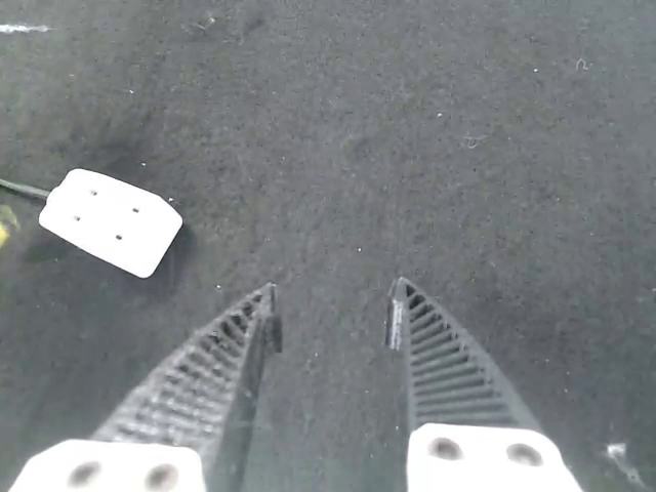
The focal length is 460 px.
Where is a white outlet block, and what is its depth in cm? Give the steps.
Position in the image: (117, 220)
Endpoints: (52, 190), (168, 246)
Span in the image = sqrt((168 - 52)^2 + (246 - 190)^2) = 129 px
True span: about 5.3 cm
Distance = focal length * true span / span in the image = 460 * 5.3 / 129 = 18.9 cm
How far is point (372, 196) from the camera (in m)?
0.191
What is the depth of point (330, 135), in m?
0.202
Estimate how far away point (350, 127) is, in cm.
20.2
